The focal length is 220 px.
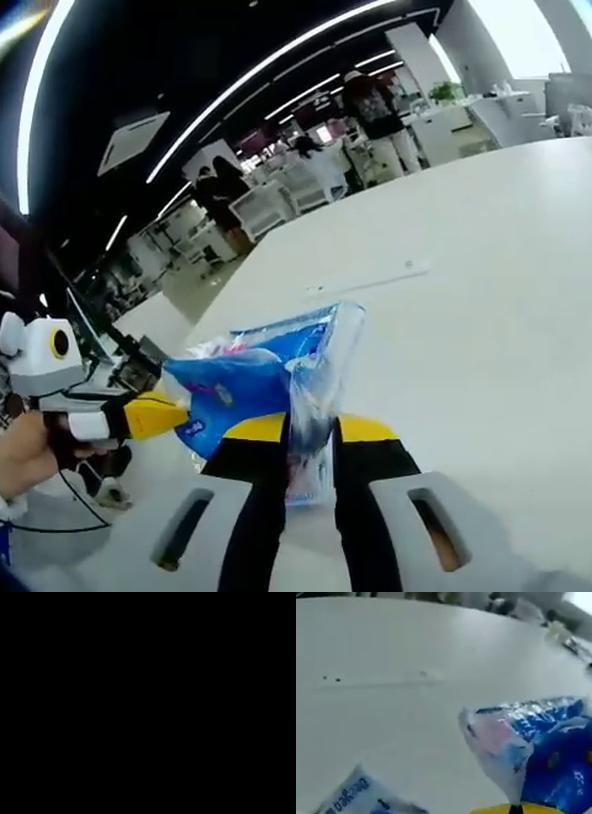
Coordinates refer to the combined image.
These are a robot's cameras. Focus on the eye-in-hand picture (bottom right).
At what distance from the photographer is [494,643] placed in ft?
2.56

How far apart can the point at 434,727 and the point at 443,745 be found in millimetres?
42

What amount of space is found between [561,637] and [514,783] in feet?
4.16

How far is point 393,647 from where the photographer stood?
0.57 m

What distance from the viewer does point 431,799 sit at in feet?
0.95

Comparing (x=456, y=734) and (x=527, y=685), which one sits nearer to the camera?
(x=456, y=734)

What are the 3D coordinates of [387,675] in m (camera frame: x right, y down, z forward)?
(-0.128, -0.059, 0.477)

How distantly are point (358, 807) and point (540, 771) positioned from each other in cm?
22.5

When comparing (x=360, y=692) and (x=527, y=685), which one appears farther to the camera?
(x=527, y=685)

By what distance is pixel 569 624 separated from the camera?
215.0cm

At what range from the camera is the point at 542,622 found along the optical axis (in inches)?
68.54

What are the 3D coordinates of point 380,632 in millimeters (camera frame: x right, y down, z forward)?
(-200, -208, 628)

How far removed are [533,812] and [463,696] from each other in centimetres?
40.2

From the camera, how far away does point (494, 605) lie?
1.90 metres

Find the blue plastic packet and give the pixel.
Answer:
[544,751]

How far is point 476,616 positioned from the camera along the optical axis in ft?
3.25

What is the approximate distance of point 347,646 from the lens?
0.53m

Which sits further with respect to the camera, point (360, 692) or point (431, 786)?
point (360, 692)
